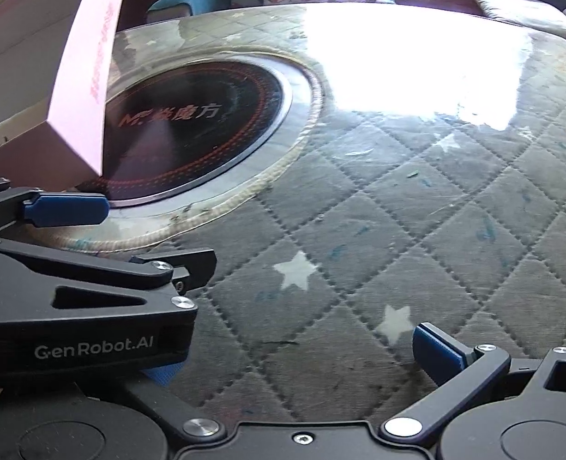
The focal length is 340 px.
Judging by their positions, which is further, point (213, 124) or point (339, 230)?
point (213, 124)

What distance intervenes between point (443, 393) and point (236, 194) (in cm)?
19.1

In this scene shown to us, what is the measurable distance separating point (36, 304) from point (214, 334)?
11.5cm

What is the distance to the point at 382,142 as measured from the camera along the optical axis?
0.25 m

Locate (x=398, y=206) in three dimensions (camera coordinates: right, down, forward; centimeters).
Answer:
(7.3, -1.5, 21.0)

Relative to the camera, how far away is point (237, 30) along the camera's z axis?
44.7cm

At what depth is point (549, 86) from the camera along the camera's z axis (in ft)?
0.98

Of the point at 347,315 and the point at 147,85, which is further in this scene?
the point at 147,85

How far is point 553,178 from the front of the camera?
0.686 ft

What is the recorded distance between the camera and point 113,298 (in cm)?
8.8

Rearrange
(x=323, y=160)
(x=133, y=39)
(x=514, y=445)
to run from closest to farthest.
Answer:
(x=514, y=445) < (x=323, y=160) < (x=133, y=39)

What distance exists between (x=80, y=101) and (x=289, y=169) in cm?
19.0

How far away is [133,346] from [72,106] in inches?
9.27

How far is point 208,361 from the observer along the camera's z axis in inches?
6.47

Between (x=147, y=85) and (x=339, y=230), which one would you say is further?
(x=147, y=85)

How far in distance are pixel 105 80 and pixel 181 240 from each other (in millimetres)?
228

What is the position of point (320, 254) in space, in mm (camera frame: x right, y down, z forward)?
(21, 14, 195)

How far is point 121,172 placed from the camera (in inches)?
10.89

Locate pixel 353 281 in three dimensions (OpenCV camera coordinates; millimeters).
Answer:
(38, 28, 182)

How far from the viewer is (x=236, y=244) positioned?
207 millimetres

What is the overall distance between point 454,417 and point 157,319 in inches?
3.08

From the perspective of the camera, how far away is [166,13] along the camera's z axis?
119.6 centimetres

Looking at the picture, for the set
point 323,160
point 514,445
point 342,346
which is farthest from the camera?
point 323,160
